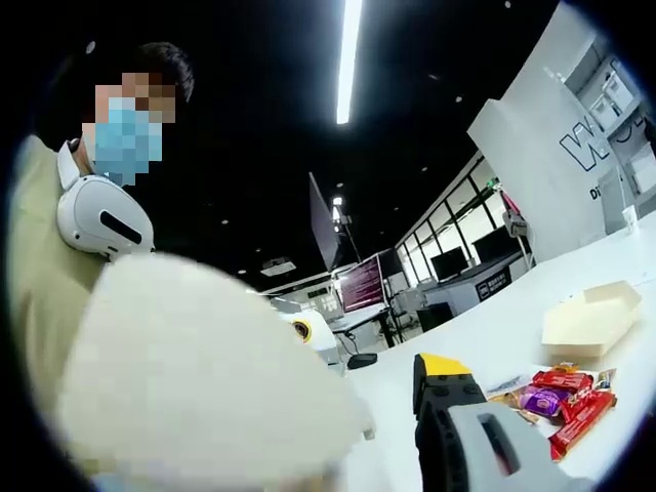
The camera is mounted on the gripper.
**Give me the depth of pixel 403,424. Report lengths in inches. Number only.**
8.9

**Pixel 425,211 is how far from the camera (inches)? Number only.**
192.7

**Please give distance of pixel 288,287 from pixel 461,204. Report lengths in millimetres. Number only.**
4241

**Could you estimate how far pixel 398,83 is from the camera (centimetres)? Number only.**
161.4

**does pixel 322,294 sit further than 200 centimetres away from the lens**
yep

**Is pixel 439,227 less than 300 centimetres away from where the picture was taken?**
nope

